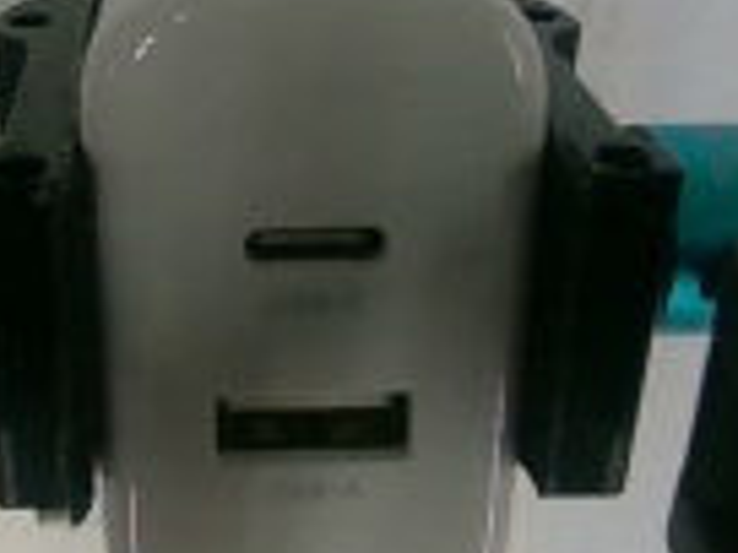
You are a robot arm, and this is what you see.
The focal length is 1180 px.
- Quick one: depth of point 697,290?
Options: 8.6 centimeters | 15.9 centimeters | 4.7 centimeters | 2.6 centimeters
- 8.6 centimeters
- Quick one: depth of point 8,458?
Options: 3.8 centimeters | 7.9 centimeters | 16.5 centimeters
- 7.9 centimeters
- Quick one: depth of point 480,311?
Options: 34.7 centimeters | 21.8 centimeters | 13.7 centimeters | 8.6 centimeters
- 8.6 centimeters
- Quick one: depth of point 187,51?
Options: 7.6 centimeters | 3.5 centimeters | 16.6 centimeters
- 7.6 centimeters
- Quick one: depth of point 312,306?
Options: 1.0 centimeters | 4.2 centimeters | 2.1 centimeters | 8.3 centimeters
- 8.3 centimeters
